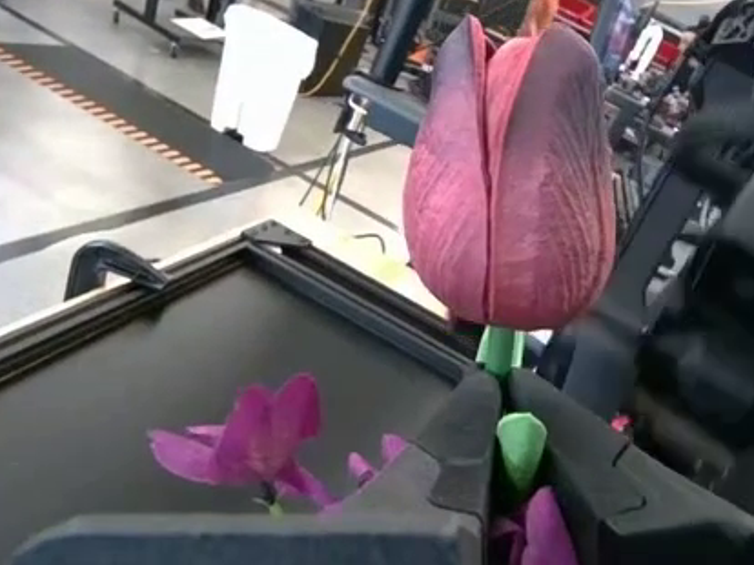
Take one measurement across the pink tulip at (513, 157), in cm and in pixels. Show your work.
Actual size ~ 3.2 cm
Edges: (410, 157), (611, 157)
Size in the image = 611 - 410 = 201 px
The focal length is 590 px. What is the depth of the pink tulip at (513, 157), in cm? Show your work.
Distance = focal length * actual size / size in the image = 590 * 3.2 / 201 = 9.4 cm
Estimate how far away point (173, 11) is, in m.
3.975
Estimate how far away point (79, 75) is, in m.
2.983
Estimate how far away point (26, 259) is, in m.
1.759
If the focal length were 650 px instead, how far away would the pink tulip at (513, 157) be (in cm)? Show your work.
Distance = focal length * actual size / size in the image = 650 * 3.2 / 201 = 10.3 cm
